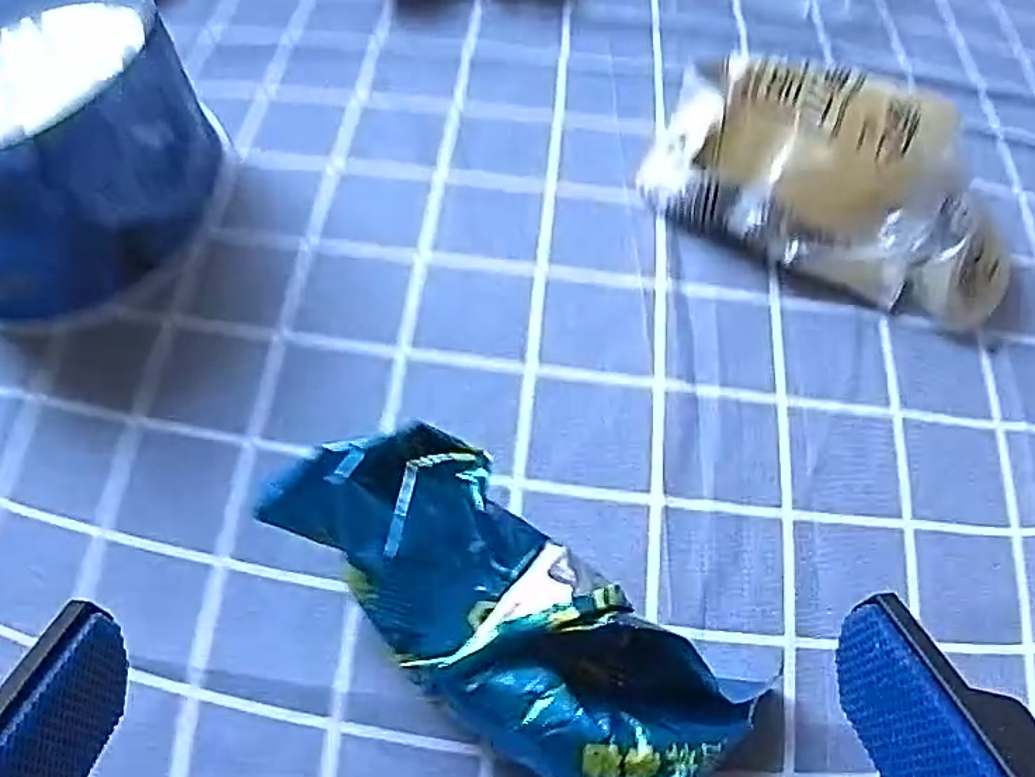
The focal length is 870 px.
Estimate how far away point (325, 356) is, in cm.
18.0
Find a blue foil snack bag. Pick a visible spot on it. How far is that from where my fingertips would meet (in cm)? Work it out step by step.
Where the fingertips would meet: pixel (478, 604), depth: about 13.1 cm
Blue foil snack bag: pixel (534, 649), depth: about 12.2 cm
Ahead = object depth - fingertip depth = 12.2 - 13.1 = -0.9 cm
Right of the fingertips: about 0.8 cm
Down from the fingertips: about 0.5 cm
Distance = sqrt(ahead^2 + right^2 + down^2) = sqrt((-0.9)^2 + 0.8^2 + 0.5^2) = 1.3 cm
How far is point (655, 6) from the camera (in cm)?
24.6
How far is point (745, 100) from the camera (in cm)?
18.0
